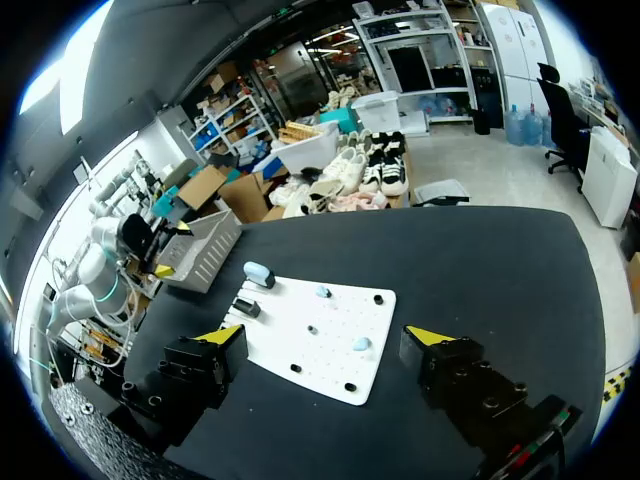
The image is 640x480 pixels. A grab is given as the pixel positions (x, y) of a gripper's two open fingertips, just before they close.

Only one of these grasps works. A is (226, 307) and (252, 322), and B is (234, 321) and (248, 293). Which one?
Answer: B

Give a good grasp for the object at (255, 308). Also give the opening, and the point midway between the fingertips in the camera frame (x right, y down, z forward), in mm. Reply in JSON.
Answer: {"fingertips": [[243, 326], [252, 292]], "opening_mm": 71, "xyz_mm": [-139, 106, 354]}

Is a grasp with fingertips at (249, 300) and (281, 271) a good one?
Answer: No

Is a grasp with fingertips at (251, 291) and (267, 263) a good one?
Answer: Yes

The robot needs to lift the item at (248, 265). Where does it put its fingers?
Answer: [[255, 291], [267, 264]]

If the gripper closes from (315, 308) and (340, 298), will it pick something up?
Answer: No

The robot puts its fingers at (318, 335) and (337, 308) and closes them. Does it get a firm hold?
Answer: No

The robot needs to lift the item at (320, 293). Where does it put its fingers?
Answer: [[317, 305], [331, 285]]

